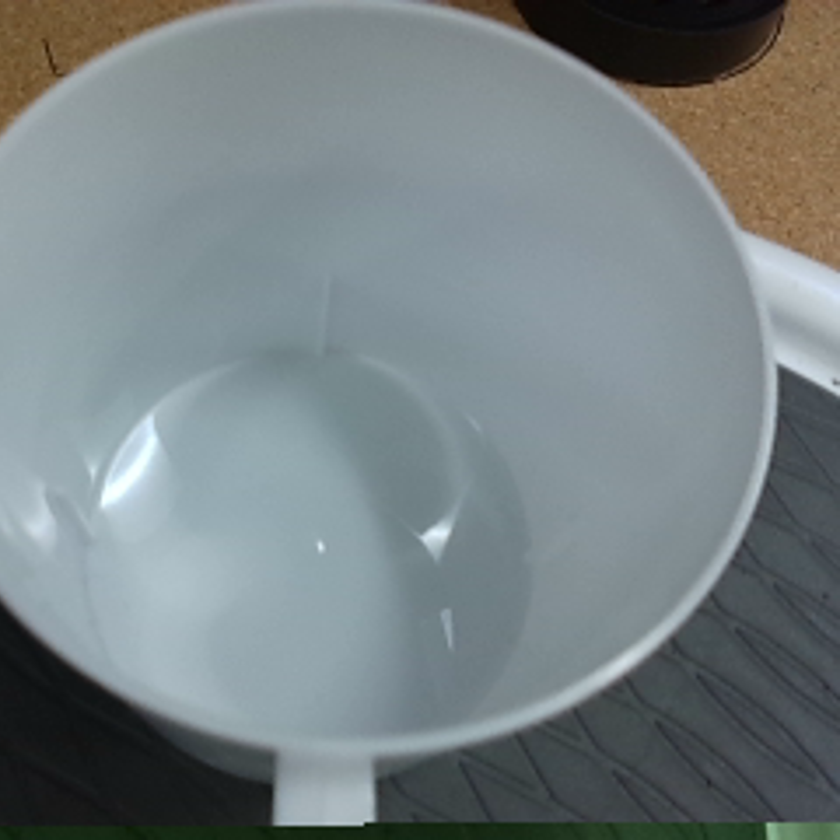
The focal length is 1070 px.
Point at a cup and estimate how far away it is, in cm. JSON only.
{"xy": [344, 365], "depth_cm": 16.5}
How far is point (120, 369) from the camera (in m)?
0.14
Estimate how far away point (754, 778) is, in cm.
15.4
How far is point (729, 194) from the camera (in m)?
0.42
